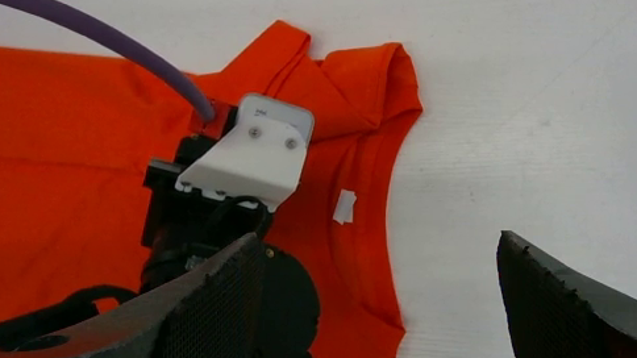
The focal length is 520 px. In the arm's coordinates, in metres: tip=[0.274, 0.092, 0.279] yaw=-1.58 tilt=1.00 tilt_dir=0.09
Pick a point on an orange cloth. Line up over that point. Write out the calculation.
Orange cloth: pixel (61, 132)
Going straight down, the gripper lands at: (437, 229)
Offset right in the image ≈ -0.338 m
Offset up in the image ≈ 0.088 m
Image right, in the arm's axes = (cos(yaw), sin(yaw)) = (cos(-1.58), sin(-1.58)) = (-0.009, -1.000)
Image up, in the arm's axes = (-sin(yaw), cos(yaw)) = (1.000, -0.009)
Move = offset right * image right + offset up * image up = -0.338 * (-0.009, -1.000) + 0.088 * (1.000, -0.009) = (0.091, 0.337) m
Target = tip + move = (0.274, 0.092) + (0.091, 0.337) = (0.365, 0.429) m
Distance to move = sqrt(0.091^2 + 0.337^2) = 0.349 m
Lined up already (within 0.02 m)? 0.349 >= 0.02, so no
